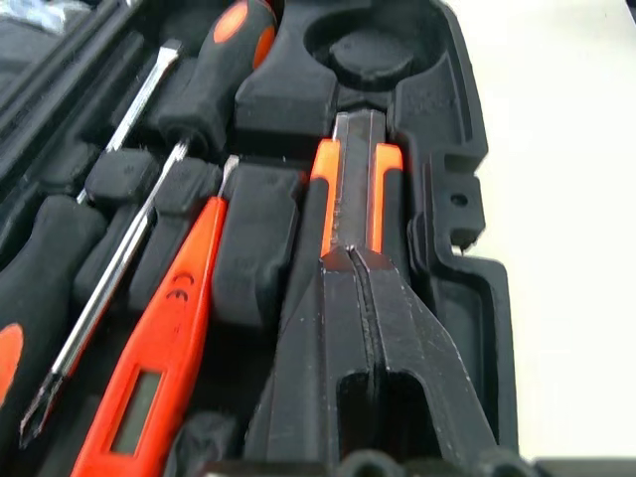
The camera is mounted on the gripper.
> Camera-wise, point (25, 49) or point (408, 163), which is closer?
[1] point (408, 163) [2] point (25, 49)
1
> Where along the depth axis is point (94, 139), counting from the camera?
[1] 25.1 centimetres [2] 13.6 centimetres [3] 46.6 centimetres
2
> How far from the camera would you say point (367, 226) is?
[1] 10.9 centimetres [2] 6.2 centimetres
1
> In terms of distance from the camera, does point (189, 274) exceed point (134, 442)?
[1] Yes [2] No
1
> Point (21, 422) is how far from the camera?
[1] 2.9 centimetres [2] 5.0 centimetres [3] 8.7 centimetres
3
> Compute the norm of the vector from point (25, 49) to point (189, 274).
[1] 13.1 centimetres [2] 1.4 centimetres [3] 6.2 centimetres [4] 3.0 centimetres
1
